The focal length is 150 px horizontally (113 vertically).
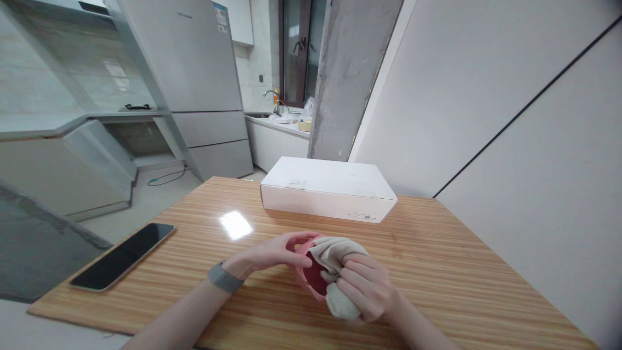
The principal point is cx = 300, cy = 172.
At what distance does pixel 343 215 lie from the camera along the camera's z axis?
427 mm

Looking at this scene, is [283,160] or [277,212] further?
[283,160]

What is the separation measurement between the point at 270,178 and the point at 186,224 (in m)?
0.275

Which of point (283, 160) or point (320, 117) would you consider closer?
point (283, 160)

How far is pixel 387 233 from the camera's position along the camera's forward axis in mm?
406

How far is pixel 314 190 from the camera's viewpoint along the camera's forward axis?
38.2cm

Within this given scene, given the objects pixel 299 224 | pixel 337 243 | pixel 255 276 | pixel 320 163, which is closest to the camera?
pixel 337 243

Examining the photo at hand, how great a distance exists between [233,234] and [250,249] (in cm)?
15.4

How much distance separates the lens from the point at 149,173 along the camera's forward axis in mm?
1969

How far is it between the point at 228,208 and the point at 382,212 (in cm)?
44.1

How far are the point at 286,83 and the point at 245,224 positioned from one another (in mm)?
2137

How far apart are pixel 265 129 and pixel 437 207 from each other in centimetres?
139.5

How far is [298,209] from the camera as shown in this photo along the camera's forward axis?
1.427 ft

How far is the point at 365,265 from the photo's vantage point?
0.214 meters

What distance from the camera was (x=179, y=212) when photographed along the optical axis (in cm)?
43.9

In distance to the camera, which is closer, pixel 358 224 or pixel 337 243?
pixel 337 243

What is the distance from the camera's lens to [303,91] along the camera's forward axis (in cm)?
164.8

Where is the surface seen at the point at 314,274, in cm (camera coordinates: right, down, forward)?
(2.2, 21.4, 24.1)

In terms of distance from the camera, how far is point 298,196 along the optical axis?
396mm

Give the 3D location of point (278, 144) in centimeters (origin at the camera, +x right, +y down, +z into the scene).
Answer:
(-20.4, -33.5, 136.2)

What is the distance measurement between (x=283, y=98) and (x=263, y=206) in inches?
80.19

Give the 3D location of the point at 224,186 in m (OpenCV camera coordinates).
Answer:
(-0.281, 0.068, 0.555)

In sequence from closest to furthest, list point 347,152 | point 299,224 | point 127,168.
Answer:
point 299,224
point 347,152
point 127,168
